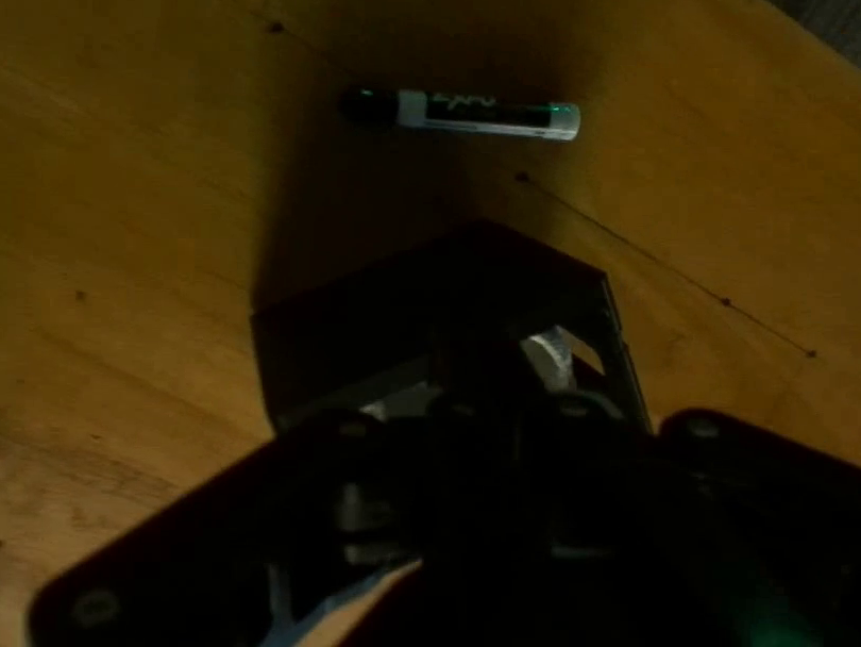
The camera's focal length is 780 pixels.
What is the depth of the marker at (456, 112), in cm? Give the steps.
Physical size: about 12.0 cm
Endpoints: (340, 102), (578, 123)
Size in pixels = sqrt((578 - 340)^2 + (123 - 102)^2) = 239 px
Depth = focal length * physical size / size in pixels = 780 * 12.0 / 239 = 39.2 cm
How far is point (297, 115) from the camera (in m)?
0.39
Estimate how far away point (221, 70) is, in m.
0.38
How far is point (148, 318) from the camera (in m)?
0.40
